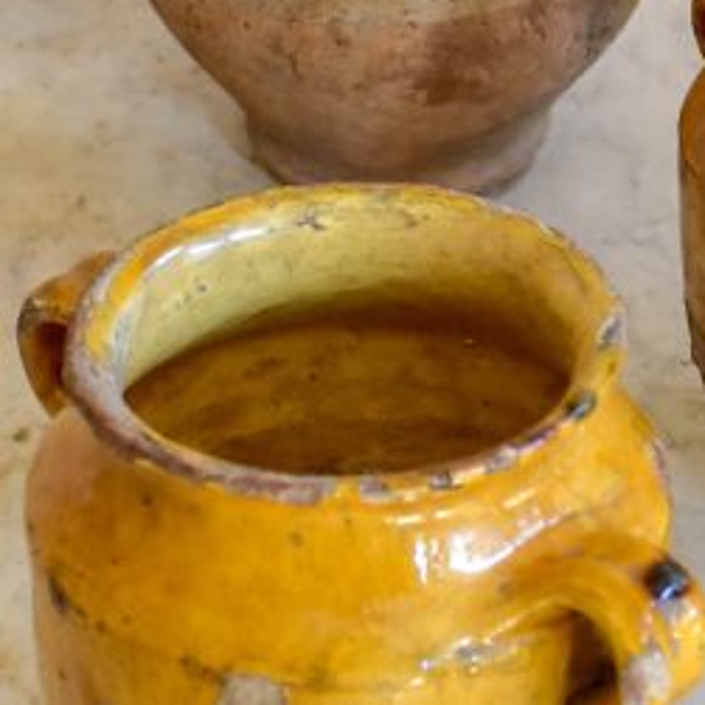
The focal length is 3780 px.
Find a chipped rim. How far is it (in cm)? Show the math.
Location: (296, 487)
Endpoints: (66, 352), (622, 358)
Size in pixels = sqrt((622 - 66)**2 + (358 - 352)**2) = 556 px
Real size ~ 17.3 cm
Depth = focal length * real size / size in pixels = 3780 * 17.3 / 556 = 117.6 cm
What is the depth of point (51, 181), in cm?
172.8
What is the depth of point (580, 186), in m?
1.727
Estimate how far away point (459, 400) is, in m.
1.293
